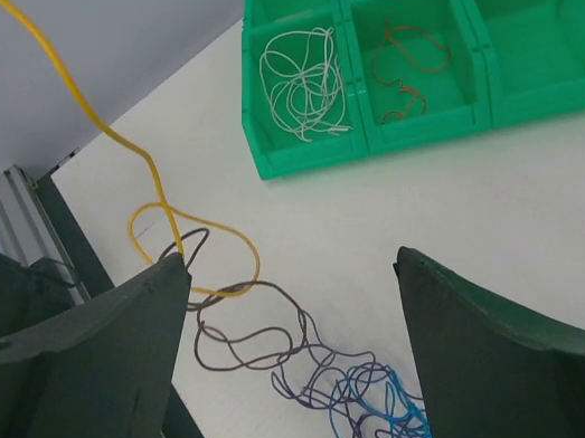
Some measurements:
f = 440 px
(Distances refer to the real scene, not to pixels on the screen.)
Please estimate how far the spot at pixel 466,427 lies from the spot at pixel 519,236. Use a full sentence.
The vector from the spot at pixel 466,427 to the spot at pixel 519,236 has a length of 338mm.
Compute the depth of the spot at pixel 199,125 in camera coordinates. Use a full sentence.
The spot at pixel 199,125 sits 577mm from the camera.
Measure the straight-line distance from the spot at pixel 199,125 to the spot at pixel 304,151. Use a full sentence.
The distance of the spot at pixel 199,125 from the spot at pixel 304,151 is about 191mm.
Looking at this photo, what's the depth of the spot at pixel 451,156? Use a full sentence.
From the lens, the spot at pixel 451,156 is about 444mm away.
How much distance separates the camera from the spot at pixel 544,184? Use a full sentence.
In camera coordinates, the spot at pixel 544,184 has a depth of 402mm.
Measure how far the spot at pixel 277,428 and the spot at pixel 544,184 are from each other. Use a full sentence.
From the spot at pixel 277,428 to the spot at pixel 544,184 it is 326mm.
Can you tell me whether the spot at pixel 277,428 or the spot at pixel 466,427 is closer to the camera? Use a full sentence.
Comparing the spot at pixel 277,428 with the spot at pixel 466,427, the nearer to the camera is the spot at pixel 466,427.
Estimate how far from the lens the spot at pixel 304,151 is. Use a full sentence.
The spot at pixel 304,151 sits 453mm from the camera.
